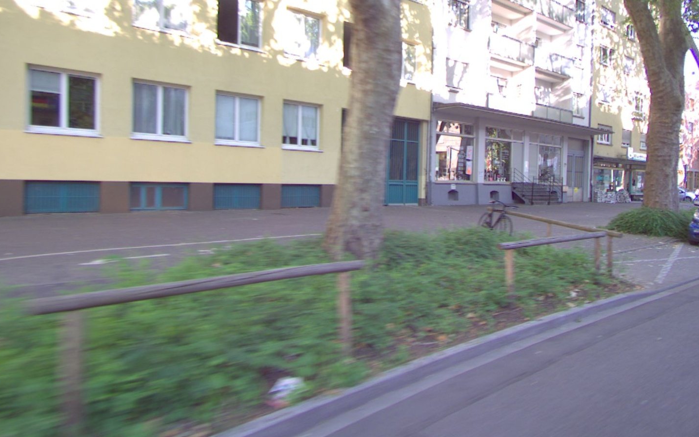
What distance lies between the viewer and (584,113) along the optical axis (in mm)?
31637

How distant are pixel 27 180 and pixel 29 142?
1012 millimetres

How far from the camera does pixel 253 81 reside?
17049mm

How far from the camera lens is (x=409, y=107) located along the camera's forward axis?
21.6 meters

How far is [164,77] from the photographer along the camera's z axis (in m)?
15.3

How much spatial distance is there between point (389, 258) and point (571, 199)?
945 inches

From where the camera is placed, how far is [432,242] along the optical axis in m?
7.78

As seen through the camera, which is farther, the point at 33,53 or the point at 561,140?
the point at 561,140

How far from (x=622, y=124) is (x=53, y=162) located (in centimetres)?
3612

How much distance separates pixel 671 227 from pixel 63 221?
635 inches

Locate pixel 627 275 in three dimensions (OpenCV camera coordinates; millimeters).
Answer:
(4619, 907, 7920)

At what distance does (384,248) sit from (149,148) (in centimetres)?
1084

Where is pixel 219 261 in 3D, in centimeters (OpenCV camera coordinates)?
(-161, 51, 612)

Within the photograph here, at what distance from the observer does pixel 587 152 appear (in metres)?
32.0

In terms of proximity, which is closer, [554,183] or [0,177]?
[0,177]

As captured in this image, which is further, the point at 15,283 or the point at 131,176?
the point at 131,176

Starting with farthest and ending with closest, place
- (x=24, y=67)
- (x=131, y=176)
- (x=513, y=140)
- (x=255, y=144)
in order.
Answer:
(x=513, y=140) > (x=255, y=144) > (x=131, y=176) > (x=24, y=67)

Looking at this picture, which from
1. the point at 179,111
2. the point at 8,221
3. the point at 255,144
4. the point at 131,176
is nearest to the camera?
the point at 8,221

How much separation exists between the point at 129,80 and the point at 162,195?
355cm

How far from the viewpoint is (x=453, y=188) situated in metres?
24.2

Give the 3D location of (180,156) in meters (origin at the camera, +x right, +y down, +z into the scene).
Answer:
(-5.44, -1.95, 15.77)

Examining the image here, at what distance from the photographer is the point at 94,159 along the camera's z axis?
1432cm

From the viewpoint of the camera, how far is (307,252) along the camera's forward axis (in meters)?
6.91
